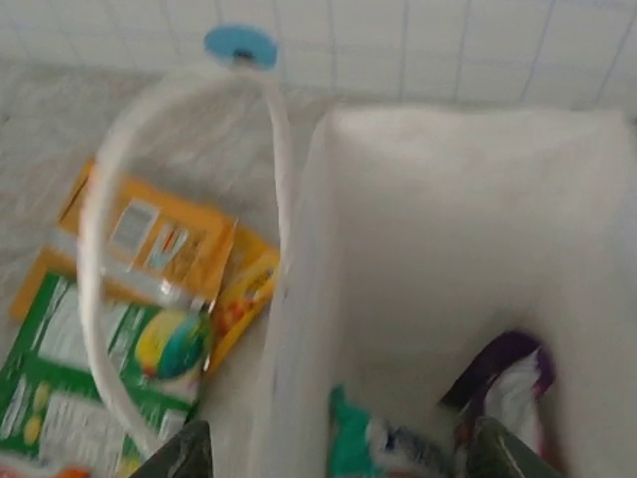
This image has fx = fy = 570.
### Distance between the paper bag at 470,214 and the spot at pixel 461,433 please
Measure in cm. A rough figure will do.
Approximately 18 centimeters

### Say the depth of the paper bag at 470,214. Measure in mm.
Approximately 273 millimeters

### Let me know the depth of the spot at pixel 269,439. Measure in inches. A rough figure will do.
Approximately 6 inches

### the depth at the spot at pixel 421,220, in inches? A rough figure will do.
Approximately 11 inches

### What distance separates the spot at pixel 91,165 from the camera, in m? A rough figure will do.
Approximately 0.51 meters

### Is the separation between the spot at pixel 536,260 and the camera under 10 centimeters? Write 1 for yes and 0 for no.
0

